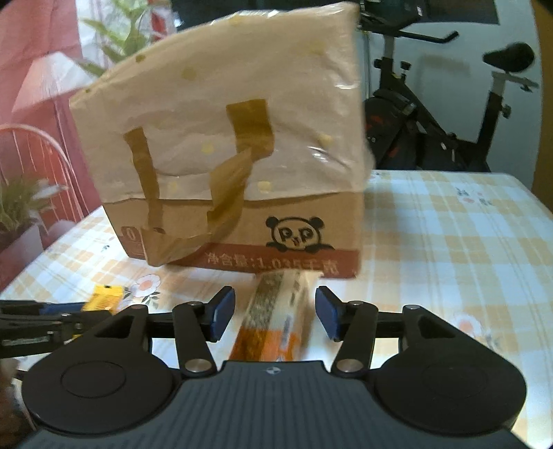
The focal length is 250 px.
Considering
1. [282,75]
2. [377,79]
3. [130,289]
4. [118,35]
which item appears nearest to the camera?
[282,75]

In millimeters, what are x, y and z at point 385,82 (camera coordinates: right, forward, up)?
(564, 1060, 734)

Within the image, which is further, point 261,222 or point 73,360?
point 261,222

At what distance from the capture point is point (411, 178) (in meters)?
0.38

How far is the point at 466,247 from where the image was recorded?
217 millimetres

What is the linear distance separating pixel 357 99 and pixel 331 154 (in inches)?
1.61

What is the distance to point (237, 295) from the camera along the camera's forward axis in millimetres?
229

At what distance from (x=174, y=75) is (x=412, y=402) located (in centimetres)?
21.0

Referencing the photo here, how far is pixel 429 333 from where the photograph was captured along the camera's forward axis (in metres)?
0.07

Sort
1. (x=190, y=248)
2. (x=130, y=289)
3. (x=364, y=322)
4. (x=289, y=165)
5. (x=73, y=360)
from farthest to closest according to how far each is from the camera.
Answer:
(x=130, y=289) → (x=190, y=248) → (x=289, y=165) → (x=364, y=322) → (x=73, y=360)

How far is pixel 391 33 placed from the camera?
778mm

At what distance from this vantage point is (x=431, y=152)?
0.97 metres

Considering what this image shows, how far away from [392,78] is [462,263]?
3.899 feet

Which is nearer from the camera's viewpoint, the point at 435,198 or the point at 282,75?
the point at 282,75

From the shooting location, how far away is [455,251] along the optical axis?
217 millimetres

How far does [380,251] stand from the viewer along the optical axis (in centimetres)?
24.4

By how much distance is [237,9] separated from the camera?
3.526 ft

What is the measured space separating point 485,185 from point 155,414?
0.49 metres

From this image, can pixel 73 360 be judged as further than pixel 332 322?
No

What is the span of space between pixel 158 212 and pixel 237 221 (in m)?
0.08

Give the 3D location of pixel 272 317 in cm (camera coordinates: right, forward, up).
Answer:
(-0.1, 16.5, -6.0)

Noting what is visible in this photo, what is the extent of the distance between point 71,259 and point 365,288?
449mm

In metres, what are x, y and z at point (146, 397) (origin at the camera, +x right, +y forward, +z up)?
(-0.027, 0.041, -0.036)
